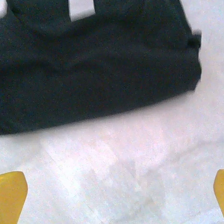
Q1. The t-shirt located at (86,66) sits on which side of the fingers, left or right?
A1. Left.

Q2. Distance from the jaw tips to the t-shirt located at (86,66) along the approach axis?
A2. Around 4.6 in.

